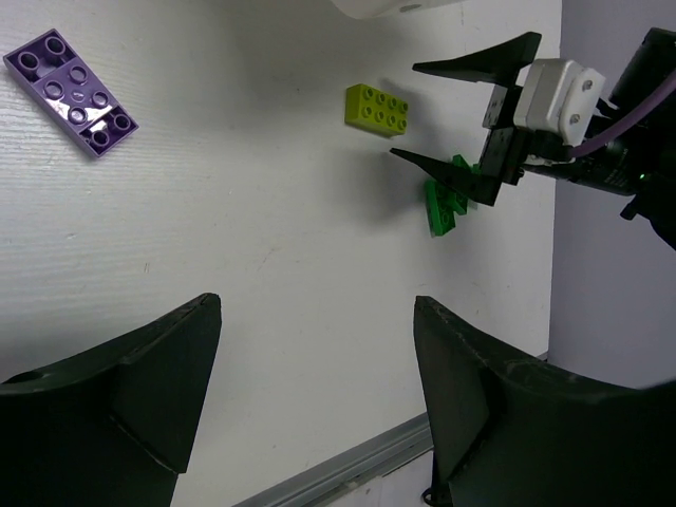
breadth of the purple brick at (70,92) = 3.4 cm
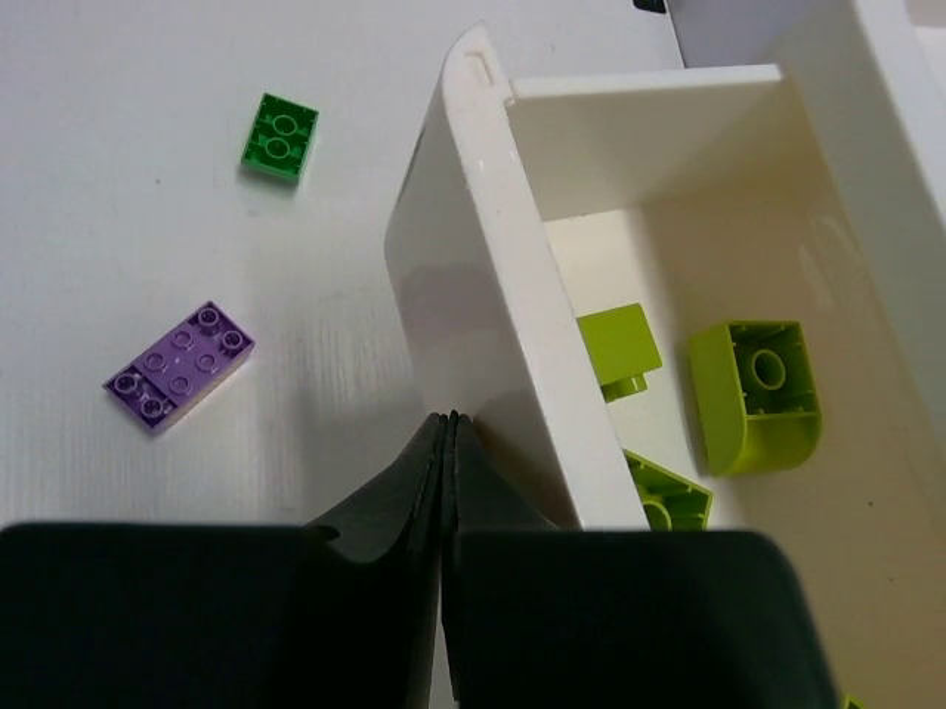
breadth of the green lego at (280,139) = 3.2 cm
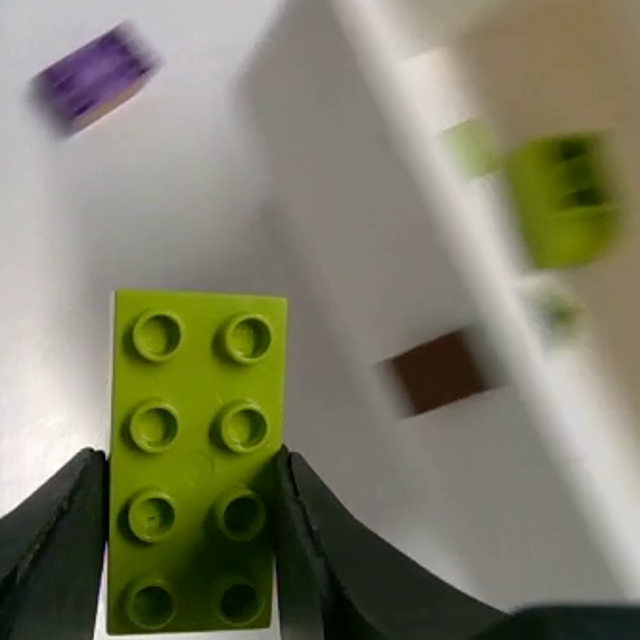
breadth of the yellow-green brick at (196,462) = 2.9 cm
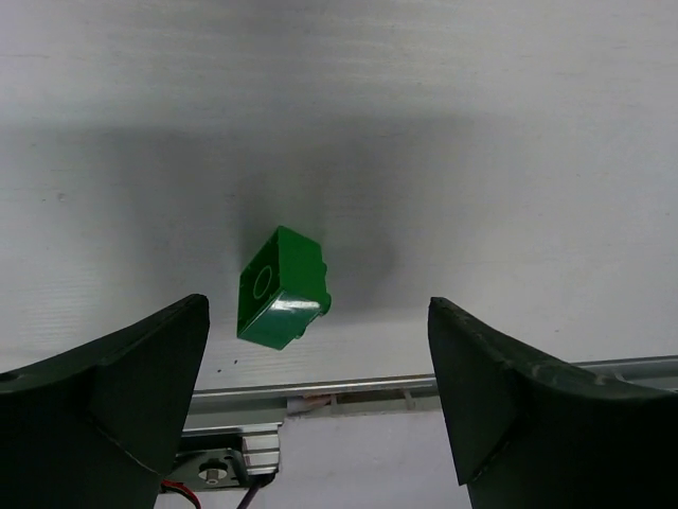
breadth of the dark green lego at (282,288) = 4.4 cm
